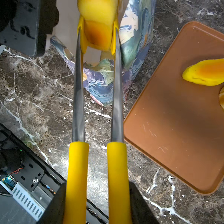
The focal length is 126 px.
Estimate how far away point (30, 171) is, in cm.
36.6
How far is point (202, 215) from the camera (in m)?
0.312
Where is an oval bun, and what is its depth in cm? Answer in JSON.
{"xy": [212, 71], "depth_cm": 30.9}
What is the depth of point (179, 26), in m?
0.377
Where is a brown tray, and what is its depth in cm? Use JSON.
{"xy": [180, 135], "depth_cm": 33.7}
